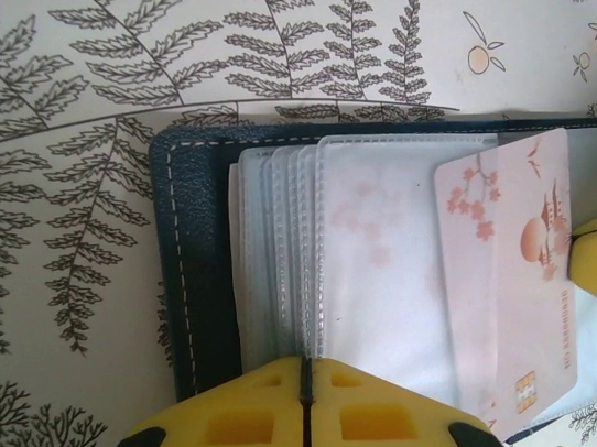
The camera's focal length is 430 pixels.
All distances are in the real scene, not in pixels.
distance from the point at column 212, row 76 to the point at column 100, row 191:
32 millimeters
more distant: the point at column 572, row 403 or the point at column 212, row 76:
The point at column 572, row 403
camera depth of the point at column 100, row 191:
81 millimeters
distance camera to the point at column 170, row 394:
91 millimeters
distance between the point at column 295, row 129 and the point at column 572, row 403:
137 millimeters
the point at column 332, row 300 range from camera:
93 millimeters
